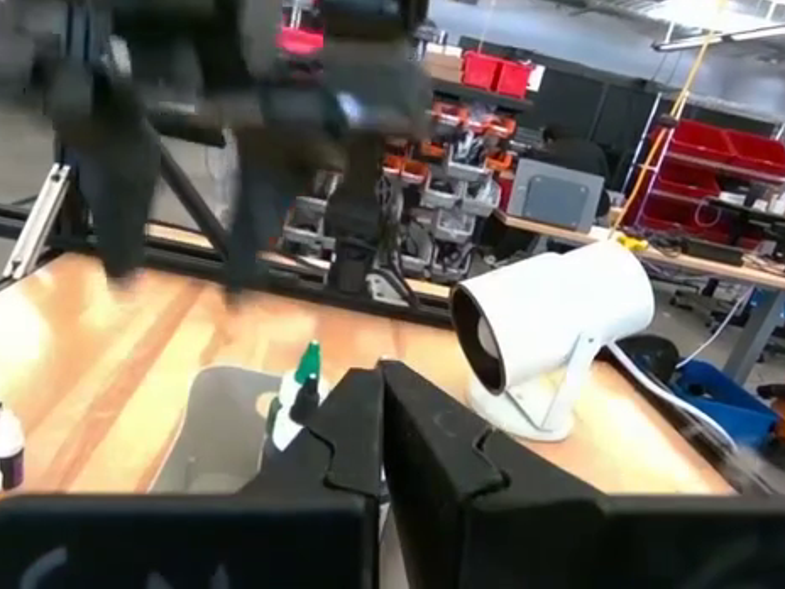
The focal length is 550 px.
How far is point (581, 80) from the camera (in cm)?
374.2
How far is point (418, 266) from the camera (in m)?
2.197
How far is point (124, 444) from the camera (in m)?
0.378
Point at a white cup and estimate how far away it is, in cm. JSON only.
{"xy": [552, 325], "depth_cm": 45.4}
